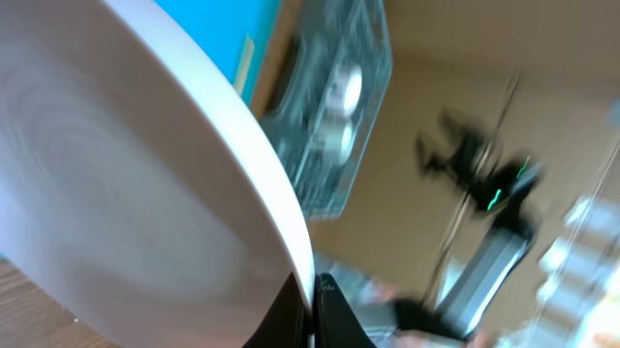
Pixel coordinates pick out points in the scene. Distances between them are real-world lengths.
Say how far pixel (438, 67) is from pixel (469, 298). Reply in plain English.
Answer: The estimated distance from pixel (469, 298) to pixel (438, 67) is 78.9 centimetres.
Say how far pixel (519, 123) is from pixel (290, 60). Reply in plain English.
Answer: The estimated distance from pixel (290, 60) to pixel (519, 123) is 82.3 centimetres.
Say how far pixel (422, 33) is from pixel (513, 110). Reply in plain English.
Answer: The estimated distance from pixel (513, 110) to pixel (422, 33) is 43.1 centimetres.
Check the photo: how much farther is pixel (408, 128) than pixel (290, 60)? Reply in plain English.
Answer: Along the depth axis, pixel (408, 128) lies beyond pixel (290, 60) by 50.5 centimetres.
What distance separates pixel (519, 123) from the camera? Reply in plain English.
Answer: Pixel (519, 123) is at a depth of 100.1 centimetres.
